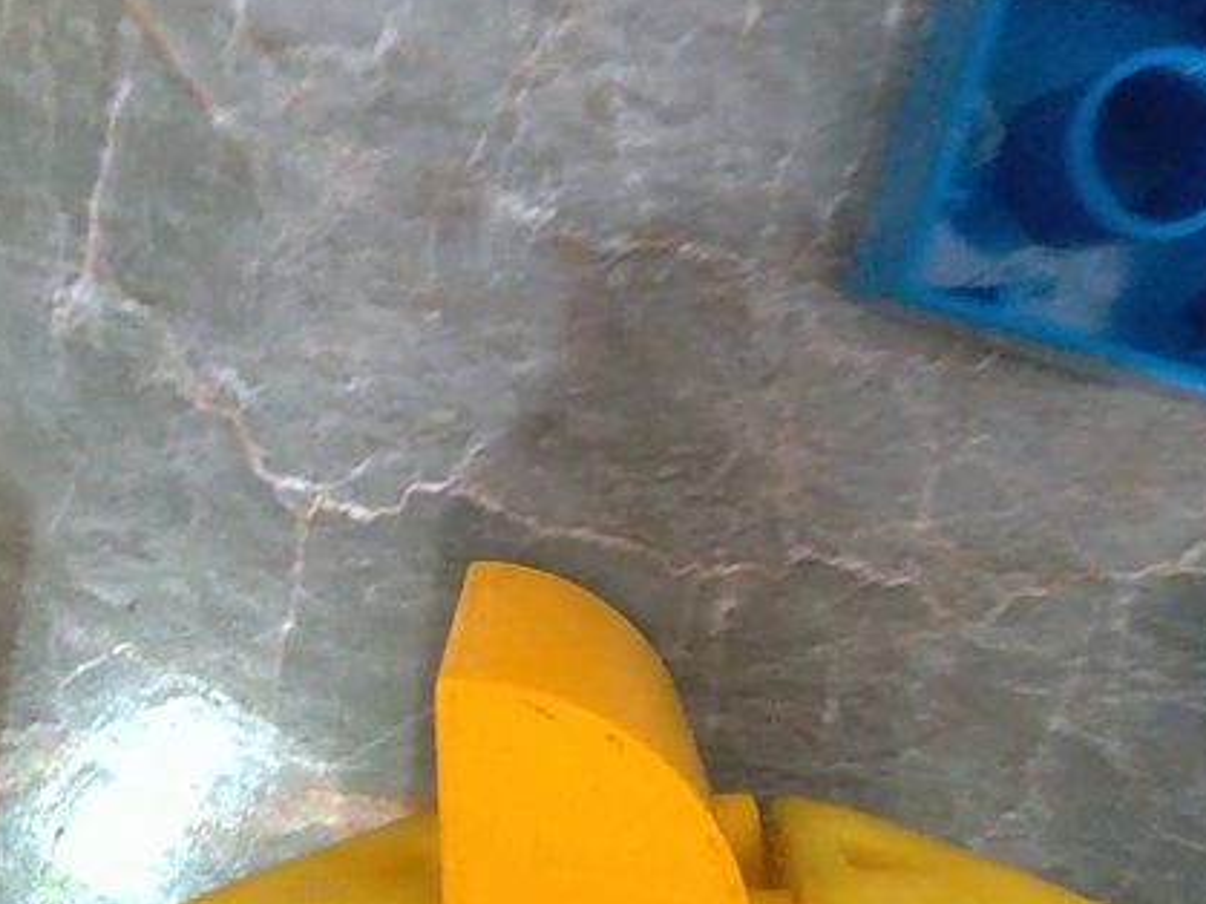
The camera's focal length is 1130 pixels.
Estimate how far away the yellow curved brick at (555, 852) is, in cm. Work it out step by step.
Physical size ≈ 1.9 cm
Opposite edges: (438, 856), (738, 846)
Size in the image = √((738 - 438)² + (856 - 846)²) = 300 px
Distance from the camera = focal length · physical size / size in the image = 1130 · 1.9 / 300 = 7.2 cm
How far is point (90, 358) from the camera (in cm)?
9.9
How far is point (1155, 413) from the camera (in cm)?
10.2
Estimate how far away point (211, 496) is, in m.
0.101
